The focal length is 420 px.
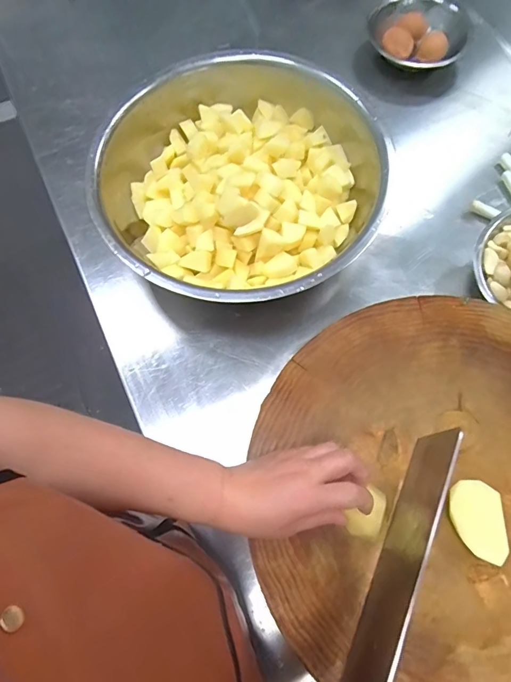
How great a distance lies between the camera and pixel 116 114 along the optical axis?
0.577 metres

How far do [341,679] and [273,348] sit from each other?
35.4 cm

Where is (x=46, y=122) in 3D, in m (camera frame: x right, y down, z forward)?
(-0.358, -0.375, 0.727)

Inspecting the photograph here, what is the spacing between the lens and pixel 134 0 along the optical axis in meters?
0.972

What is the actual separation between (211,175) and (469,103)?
1.504 ft

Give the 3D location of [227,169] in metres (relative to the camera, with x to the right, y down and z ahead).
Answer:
(-0.039, -0.236, 0.583)

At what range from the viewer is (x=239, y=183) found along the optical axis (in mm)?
561

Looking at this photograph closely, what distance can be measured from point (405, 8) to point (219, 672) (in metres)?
0.944

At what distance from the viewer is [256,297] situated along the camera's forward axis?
1.535ft

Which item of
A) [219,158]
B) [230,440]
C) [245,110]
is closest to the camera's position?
[230,440]

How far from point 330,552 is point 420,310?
27.2 cm

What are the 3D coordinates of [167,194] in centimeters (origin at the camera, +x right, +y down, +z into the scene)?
(-12.2, -20.4, 59.1)

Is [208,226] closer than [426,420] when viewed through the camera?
No

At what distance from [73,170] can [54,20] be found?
1.560 ft

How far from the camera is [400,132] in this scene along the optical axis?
0.713 m

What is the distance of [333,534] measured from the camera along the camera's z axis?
0.404 m

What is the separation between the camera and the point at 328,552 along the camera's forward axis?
397mm

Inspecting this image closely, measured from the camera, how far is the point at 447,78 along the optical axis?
2.394 feet

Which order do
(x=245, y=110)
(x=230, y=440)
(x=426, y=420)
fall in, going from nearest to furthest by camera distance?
(x=426, y=420), (x=230, y=440), (x=245, y=110)

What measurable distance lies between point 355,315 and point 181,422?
25.5cm

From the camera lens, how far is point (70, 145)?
694 mm
